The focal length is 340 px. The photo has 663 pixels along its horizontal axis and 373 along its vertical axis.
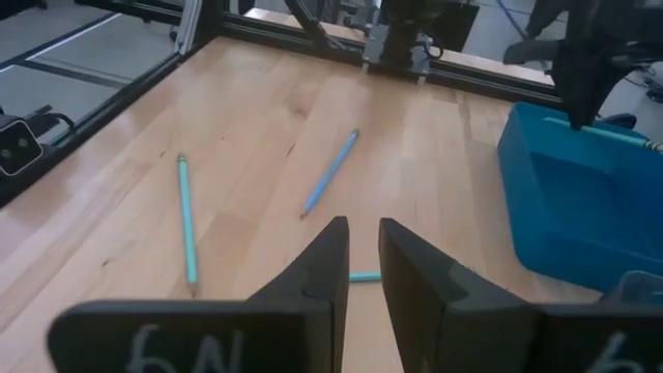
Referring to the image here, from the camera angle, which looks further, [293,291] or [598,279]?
[598,279]

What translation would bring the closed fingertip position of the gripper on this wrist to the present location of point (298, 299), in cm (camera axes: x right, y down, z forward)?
(-1.6, 0.2, -5.1)

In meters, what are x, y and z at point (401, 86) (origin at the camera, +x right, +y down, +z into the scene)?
(0.128, -0.176, 0.606)

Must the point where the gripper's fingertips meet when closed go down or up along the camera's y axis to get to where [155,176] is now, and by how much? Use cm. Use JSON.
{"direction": "up", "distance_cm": 2.7}

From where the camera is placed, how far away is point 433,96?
59.8cm

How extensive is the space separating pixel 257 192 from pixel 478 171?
0.970ft

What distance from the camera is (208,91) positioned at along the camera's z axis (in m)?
0.50

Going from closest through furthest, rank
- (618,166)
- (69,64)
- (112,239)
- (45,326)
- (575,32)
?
(45,326)
(112,239)
(575,32)
(618,166)
(69,64)

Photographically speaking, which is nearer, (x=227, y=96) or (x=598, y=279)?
(x=598, y=279)

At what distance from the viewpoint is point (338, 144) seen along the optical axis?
0.46m

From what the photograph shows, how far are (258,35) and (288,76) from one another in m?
0.14

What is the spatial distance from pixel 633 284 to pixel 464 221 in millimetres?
153

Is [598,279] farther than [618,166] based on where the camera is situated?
No

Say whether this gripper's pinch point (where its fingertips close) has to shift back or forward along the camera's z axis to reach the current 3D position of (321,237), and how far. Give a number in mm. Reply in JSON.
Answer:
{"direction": "back", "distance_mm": 20}

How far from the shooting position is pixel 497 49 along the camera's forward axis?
3.10 meters

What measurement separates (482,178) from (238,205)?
31.4 cm

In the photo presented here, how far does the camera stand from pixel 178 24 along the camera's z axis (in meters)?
0.65

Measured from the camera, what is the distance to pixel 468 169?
1.499 feet

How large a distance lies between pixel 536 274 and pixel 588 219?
143 mm

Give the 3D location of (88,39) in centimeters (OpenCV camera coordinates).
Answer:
(-171.9, -102.2, 235.5)

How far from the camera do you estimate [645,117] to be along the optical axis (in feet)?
8.57

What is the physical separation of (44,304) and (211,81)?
37.3 cm

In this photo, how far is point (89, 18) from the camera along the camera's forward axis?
2598 millimetres

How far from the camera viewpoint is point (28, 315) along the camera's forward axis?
24.6cm

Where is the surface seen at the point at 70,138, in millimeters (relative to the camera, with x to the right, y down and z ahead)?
(-290, -51, 370)

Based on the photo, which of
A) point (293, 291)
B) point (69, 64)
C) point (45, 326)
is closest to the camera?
point (293, 291)

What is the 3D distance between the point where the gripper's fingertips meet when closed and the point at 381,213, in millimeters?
269
